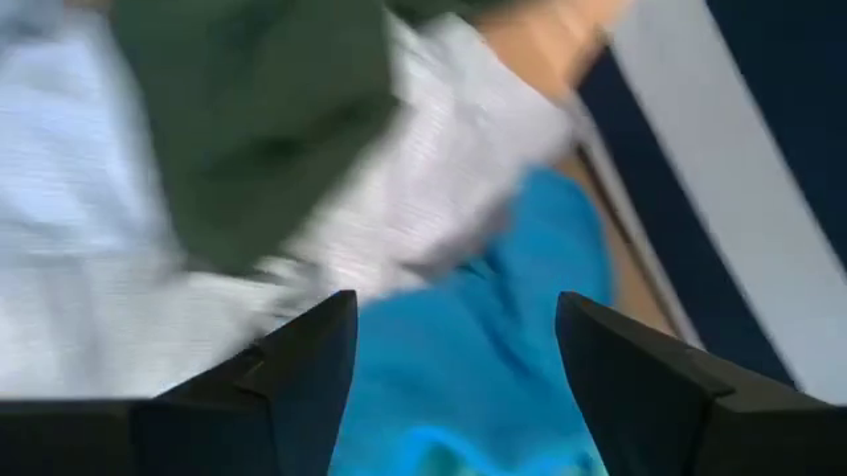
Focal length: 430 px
lateral and vertical gripper move to the teal garment at x=490, y=357 ... 2 cm to the right; 7 cm down.
the teal garment at x=490, y=357 along-axis offset from the gripper tips ... 8 cm.
